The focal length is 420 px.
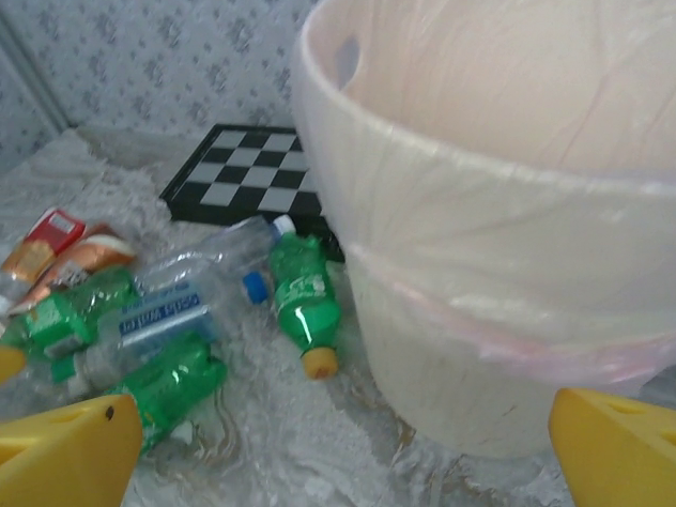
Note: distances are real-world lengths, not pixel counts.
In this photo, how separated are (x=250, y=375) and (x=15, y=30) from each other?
71.7 cm

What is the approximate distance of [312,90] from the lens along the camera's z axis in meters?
0.17

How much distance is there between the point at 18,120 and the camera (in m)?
0.74

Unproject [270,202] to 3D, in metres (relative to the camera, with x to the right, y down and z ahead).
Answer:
(-0.084, -0.063, 0.516)

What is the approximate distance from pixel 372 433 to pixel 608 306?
0.875 ft

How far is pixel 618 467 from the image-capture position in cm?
7.2

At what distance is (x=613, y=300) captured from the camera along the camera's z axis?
0.14 m

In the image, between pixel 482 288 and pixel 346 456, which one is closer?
pixel 482 288

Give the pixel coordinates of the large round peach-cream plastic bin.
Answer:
(477,319)

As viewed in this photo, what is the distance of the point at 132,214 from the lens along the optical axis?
588mm

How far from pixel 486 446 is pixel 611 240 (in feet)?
0.81

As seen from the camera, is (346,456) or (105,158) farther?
(105,158)

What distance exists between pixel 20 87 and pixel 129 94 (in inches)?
7.85

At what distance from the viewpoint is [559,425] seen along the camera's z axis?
0.296 feet

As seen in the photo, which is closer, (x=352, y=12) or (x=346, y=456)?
(x=352, y=12)

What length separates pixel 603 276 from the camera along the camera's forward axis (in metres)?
0.13

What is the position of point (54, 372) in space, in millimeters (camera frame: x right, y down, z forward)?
(-262, 110, 382)

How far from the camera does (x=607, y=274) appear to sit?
0.13 m
